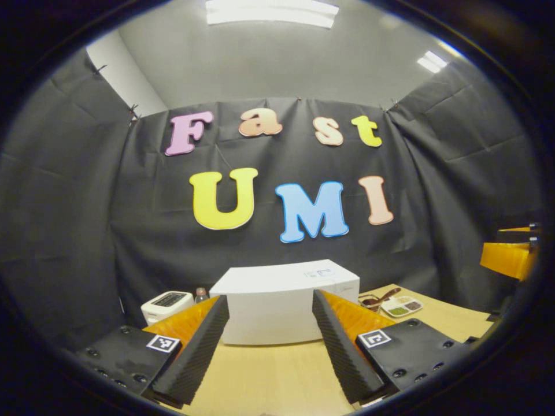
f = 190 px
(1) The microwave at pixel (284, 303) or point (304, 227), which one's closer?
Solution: microwave at pixel (284, 303)
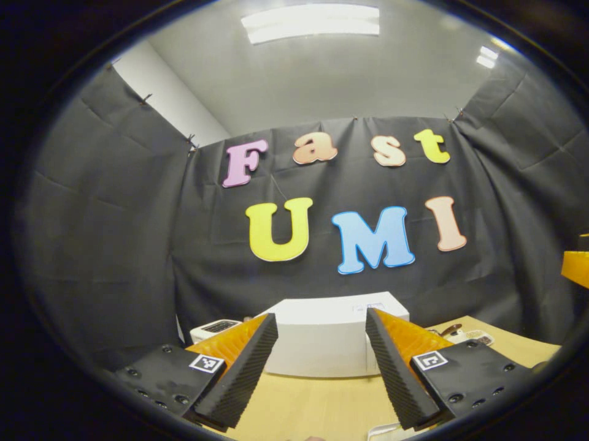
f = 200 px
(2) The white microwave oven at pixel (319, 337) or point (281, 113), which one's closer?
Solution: white microwave oven at pixel (319, 337)
